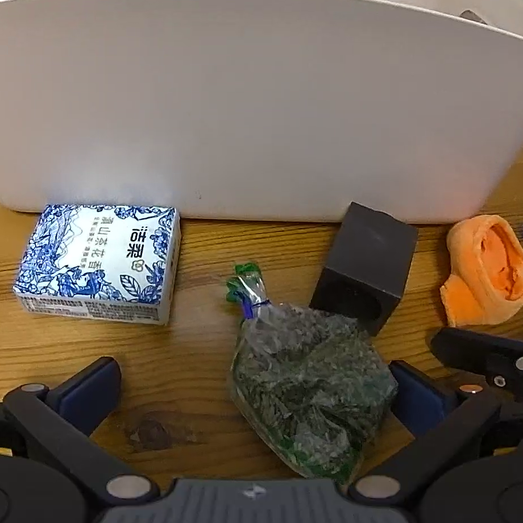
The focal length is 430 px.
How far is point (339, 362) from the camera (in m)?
0.13
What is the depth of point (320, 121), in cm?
13.9
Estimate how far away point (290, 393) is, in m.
0.12
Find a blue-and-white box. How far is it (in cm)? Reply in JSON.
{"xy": [100, 264], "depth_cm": 15.1}
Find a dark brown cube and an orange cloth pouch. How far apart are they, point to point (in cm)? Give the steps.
Dark brown cube: at (365, 266), depth ≈ 15.1 cm
Orange cloth pouch: at (490, 269), depth ≈ 17.2 cm
Offset in the image plane ≈ 6.7 cm
Depth offset = 17.2 - 15.1 = 2.1 cm
Total distance = √(offset in the image plane² + depth offset²) = √(6.7² + 2.1²) = 7.0 cm
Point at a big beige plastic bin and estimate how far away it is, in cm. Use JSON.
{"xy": [243, 102], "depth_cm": 13.1}
